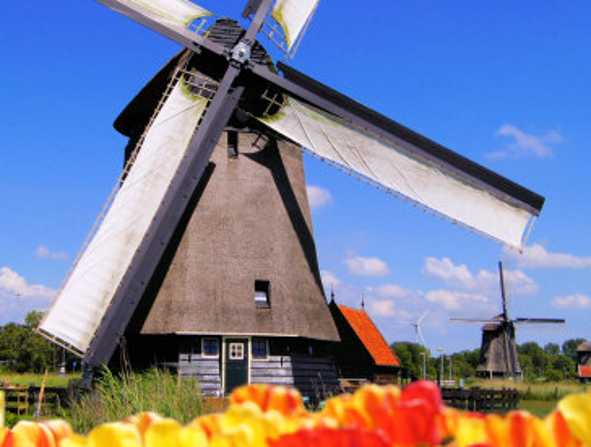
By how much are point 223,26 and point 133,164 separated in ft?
10.8

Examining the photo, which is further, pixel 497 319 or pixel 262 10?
pixel 497 319

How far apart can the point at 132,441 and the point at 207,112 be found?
14.5 meters

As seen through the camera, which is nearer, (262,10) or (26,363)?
(262,10)

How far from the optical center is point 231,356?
17.0m

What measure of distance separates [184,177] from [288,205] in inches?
122

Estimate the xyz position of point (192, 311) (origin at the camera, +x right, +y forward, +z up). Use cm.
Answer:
(-203, 1645, -172)

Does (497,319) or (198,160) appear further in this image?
(497,319)

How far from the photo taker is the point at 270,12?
53.6ft

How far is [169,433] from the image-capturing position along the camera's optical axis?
126 cm

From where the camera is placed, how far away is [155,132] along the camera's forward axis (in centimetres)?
1557

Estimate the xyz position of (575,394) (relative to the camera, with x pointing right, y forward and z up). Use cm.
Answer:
(39, 112, -24)

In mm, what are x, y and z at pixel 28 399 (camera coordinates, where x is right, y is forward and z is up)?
(-5900, 18841, -3867)

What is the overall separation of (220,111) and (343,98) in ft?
7.86

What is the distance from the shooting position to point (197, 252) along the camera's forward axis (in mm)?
16622

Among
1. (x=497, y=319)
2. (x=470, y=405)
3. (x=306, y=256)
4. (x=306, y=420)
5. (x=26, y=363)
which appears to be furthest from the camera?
(x=26, y=363)

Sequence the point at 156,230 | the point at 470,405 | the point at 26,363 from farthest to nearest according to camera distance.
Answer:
the point at 26,363 > the point at 470,405 > the point at 156,230

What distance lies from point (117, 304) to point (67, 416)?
318cm

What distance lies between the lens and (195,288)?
1654 cm

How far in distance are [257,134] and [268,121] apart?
763mm

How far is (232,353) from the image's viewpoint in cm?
1698

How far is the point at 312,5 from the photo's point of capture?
56.0 ft

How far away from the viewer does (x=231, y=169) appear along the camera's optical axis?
16.9 m
